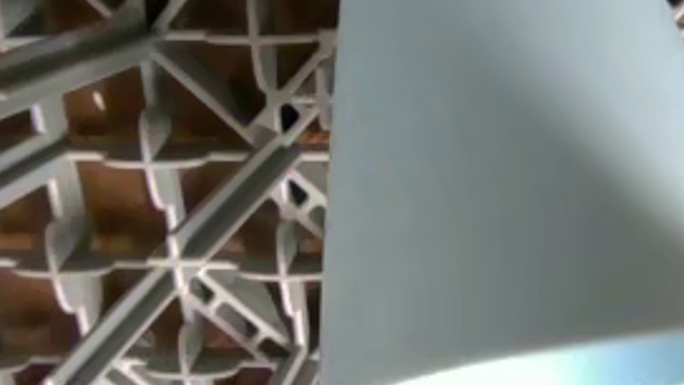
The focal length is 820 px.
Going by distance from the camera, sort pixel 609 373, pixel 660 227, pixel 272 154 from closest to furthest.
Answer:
pixel 660 227 → pixel 609 373 → pixel 272 154

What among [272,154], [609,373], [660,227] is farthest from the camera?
[272,154]

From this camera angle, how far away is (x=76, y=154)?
278mm

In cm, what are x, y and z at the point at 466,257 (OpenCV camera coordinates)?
(1.7, 0.9, 10.6)

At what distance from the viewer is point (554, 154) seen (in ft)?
0.358

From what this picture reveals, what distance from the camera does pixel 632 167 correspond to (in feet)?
0.353

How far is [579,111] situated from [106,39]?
15.9 cm

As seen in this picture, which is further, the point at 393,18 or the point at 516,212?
the point at 393,18

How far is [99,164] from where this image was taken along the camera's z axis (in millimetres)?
289

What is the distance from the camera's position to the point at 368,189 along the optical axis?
4.85 inches

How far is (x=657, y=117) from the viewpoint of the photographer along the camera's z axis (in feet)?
0.374

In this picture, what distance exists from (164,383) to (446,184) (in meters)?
0.211

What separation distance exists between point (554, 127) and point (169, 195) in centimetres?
18.2

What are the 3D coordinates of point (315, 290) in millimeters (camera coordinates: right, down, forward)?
(-7, 33, 284)

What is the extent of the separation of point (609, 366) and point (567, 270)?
34 millimetres

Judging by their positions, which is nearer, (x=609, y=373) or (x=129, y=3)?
(x=609, y=373)

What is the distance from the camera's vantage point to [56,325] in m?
0.311

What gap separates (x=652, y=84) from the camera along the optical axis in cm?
11.8

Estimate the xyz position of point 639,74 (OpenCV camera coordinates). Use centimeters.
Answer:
(4.5, -1.8, 11.8)

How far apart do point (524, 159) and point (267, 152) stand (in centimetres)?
14.7

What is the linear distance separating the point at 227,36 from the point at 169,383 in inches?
4.95

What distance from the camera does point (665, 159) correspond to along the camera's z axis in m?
0.110
